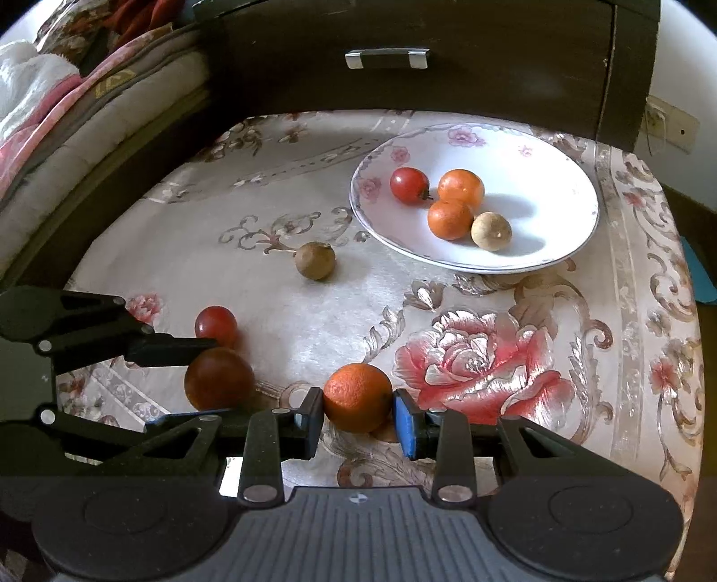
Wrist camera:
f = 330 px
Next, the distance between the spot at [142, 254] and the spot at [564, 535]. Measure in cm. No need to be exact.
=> 38 centimetres.
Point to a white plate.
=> [560, 188]
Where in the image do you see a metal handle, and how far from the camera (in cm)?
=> [386, 59], 27 centimetres
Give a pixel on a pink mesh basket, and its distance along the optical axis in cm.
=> No pink mesh basket visible.
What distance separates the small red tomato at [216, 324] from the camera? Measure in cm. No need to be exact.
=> 20 centimetres.
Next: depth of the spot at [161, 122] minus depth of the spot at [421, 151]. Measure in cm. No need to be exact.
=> 8 centimetres.
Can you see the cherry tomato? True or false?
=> True.
